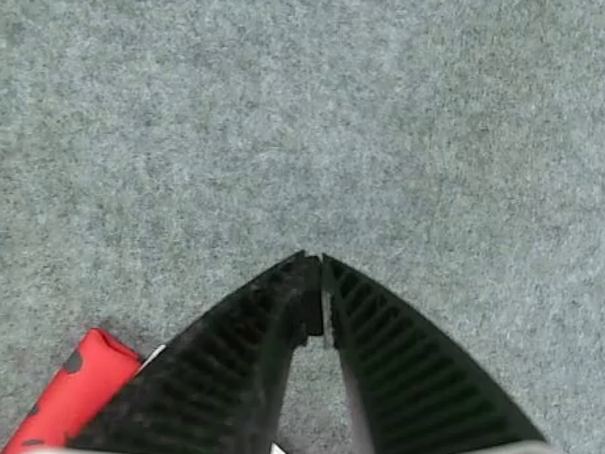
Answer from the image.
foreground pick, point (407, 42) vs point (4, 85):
point (4, 85)
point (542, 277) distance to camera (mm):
330
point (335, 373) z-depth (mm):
297
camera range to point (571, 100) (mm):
323
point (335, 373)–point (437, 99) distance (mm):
147
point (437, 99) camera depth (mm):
297
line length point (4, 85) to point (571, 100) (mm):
279
